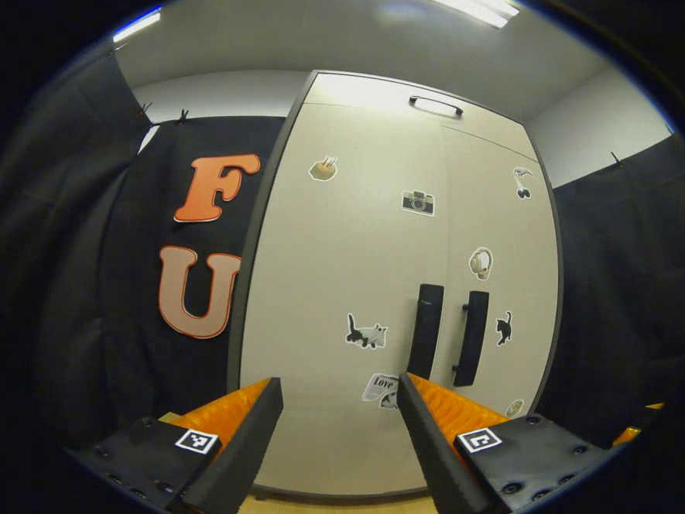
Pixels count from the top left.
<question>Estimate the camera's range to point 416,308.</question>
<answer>approximately 0.289 m</answer>
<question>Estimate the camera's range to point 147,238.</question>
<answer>approximately 0.697 m</answer>
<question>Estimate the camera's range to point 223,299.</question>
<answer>approximately 0.720 m</answer>
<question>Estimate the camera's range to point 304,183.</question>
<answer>approximately 0.325 m</answer>
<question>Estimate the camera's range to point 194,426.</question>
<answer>approximately 0.070 m</answer>
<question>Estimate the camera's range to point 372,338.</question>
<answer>approximately 0.279 m</answer>
